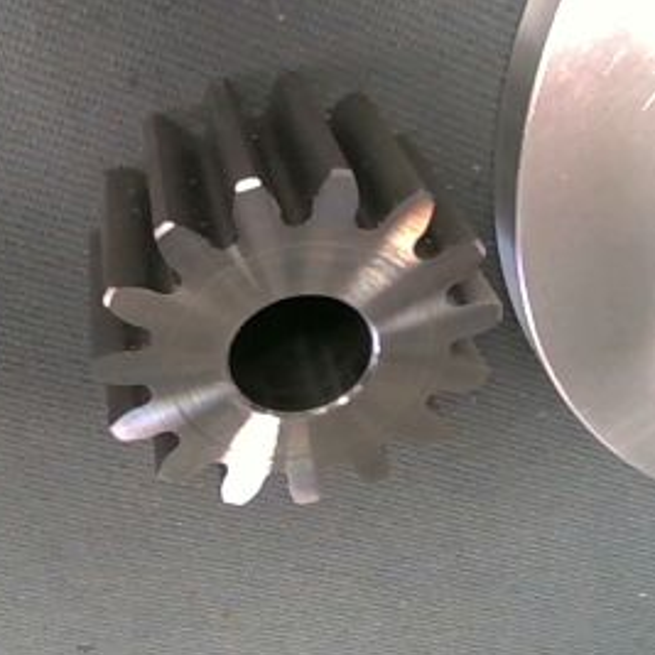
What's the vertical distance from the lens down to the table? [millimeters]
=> 102 mm.
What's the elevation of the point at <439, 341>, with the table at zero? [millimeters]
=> 25 mm.
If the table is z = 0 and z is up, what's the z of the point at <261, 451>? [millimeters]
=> 25 mm.
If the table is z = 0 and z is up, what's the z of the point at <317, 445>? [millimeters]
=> 26 mm.
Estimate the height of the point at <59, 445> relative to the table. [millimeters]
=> 0 mm.
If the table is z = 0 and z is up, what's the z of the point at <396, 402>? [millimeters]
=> 25 mm.
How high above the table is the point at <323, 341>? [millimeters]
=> 20 mm.
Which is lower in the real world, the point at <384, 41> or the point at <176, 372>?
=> The point at <384, 41>.
